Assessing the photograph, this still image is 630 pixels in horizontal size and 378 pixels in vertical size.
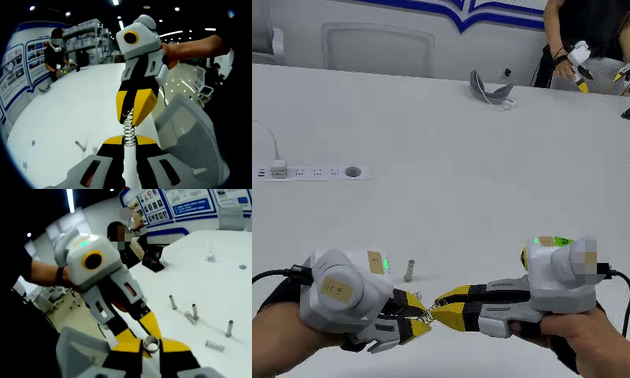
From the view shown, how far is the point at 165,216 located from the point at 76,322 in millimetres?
3232

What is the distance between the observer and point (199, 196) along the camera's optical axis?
156.3cm

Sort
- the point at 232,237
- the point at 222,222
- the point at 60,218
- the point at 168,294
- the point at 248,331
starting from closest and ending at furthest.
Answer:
the point at 248,331
the point at 168,294
the point at 232,237
the point at 222,222
the point at 60,218

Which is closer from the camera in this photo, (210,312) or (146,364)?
(146,364)

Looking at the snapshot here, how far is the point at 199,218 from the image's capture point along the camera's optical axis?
74.90 inches

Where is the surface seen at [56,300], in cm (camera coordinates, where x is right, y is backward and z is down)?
(-244.9, -379.8, 58.1)

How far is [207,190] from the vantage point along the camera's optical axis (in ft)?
4.365

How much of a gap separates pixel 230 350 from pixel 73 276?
1.111ft

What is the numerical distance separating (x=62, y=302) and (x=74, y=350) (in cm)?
404.9

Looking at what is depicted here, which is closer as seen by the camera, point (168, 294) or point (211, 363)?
point (211, 363)

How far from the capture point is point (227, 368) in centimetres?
14.3

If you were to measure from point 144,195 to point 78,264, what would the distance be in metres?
3.696

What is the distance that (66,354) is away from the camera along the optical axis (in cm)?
26.7

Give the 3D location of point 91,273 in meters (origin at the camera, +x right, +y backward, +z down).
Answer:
(-0.046, -0.155, -0.012)

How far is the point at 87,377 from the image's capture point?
5.2 centimetres

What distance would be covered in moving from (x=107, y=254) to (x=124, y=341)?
0.108 metres

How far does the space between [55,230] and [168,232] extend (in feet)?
13.328

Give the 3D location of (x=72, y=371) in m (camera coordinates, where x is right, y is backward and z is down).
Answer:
(-0.152, -0.234, 0.219)

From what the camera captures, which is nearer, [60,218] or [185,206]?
[185,206]

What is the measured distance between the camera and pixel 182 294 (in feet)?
1.388

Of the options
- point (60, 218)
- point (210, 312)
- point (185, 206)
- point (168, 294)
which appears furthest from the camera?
point (60, 218)

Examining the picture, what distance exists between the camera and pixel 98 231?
4294 mm

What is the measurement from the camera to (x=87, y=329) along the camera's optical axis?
1915 mm
